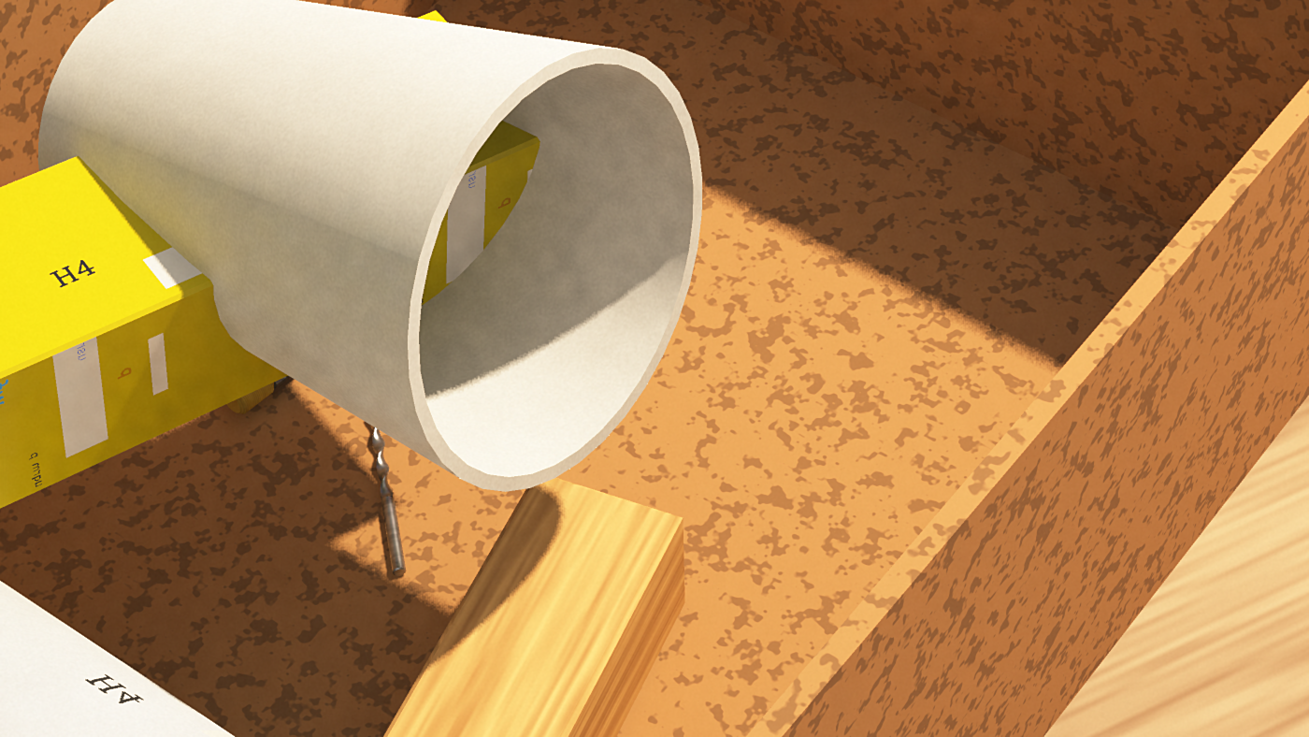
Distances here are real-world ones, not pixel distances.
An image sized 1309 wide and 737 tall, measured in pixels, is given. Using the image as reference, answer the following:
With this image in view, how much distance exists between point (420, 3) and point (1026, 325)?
0.191 meters

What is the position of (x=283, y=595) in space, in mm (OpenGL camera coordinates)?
(-83, -50, -621)

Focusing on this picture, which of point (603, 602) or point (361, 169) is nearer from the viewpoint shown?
point (361, 169)

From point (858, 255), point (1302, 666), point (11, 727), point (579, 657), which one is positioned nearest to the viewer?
point (11, 727)

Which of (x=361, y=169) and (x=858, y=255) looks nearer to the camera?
(x=361, y=169)

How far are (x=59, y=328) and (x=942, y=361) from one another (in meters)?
0.225

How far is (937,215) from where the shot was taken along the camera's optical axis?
69.4 cm

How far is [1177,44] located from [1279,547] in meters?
0.120

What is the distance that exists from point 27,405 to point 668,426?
0.564 ft

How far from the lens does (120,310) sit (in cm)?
53.3

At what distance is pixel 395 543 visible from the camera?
24.64 inches

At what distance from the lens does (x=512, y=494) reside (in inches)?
25.13

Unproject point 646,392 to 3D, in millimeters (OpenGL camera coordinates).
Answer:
(-2, -6, -658)

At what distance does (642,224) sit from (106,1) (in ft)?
0.496

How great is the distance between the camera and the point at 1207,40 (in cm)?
64.3

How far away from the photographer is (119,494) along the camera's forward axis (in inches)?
25.24

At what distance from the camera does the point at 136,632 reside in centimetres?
61.5

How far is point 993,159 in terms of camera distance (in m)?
0.707

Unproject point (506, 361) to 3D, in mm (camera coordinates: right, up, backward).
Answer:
(-30, 1, -573)

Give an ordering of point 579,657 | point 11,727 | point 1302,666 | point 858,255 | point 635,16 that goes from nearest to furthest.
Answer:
point 11,727, point 579,657, point 1302,666, point 858,255, point 635,16

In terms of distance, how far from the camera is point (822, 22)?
724 mm

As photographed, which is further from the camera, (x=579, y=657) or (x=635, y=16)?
(x=635, y=16)

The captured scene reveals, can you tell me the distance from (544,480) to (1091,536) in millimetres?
109
